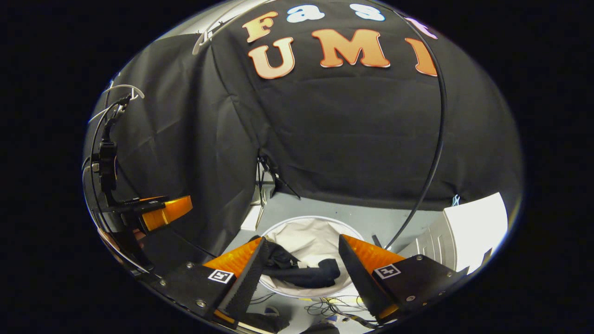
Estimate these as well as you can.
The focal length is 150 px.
The point at [308, 73] has a depth from the camera of 622 millimetres.
The depth of the point at [225, 189] is 1038 millimetres.
Looking at the point at [360, 89] and the point at [305, 210], the one further back is the point at [305, 210].
In the real scene, the point at [237, 185] and the point at [305, 210] are separated by 601 millimetres, point to point.
The point at [292, 147] has a depth from the camera of 1006 millimetres.
The point at [292, 147] and the point at [403, 182] are 841 millimetres apart.
